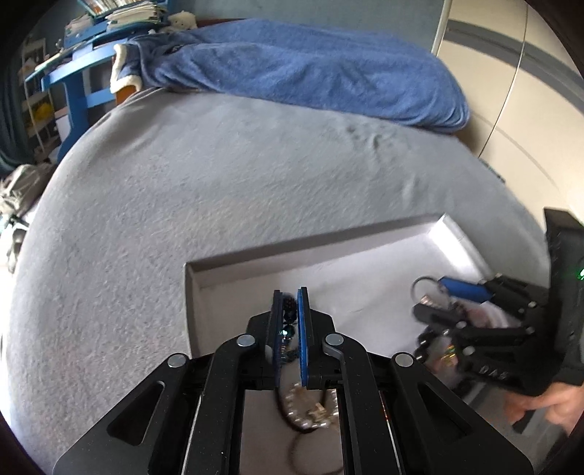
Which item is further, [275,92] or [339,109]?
[339,109]

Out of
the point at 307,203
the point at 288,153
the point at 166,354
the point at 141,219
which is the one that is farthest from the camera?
the point at 288,153

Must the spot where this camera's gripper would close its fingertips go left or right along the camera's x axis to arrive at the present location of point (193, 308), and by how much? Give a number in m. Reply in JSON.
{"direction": "left", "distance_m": 0.064}

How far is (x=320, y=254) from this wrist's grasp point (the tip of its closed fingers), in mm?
73

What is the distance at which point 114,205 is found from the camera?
0.21 meters

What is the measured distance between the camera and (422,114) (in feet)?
2.07

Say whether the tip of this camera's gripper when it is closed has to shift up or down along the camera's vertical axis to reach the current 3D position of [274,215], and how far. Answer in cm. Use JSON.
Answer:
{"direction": "up", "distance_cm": 6.3}

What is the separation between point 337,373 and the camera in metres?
0.07

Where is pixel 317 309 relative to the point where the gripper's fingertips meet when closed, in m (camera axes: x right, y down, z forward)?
(0.021, 0.020, 0.045)

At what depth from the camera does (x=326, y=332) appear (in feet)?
0.28

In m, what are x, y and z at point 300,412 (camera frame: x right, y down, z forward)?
(0.005, 0.115, 0.119)

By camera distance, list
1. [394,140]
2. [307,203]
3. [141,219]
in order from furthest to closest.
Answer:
[394,140] → [307,203] → [141,219]

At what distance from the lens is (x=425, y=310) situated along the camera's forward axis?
159 millimetres

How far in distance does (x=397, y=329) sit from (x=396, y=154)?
398mm

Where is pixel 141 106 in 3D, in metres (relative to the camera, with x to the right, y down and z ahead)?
(-0.366, -0.326, 0.380)

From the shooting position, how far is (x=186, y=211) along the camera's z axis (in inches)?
8.86

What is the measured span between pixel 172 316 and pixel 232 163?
0.22 meters

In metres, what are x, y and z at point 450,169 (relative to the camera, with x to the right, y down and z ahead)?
(0.425, -0.192, 0.472)

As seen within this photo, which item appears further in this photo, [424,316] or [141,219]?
[141,219]

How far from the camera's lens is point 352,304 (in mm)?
182

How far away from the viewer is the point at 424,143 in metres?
0.58

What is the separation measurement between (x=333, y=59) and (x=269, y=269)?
0.79 m

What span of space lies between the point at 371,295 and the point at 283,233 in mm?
106

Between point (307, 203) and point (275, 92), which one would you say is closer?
point (307, 203)

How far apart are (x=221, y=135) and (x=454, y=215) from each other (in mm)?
440

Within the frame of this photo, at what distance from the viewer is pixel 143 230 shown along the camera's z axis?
0.20m

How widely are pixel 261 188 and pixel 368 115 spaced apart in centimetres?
62.2
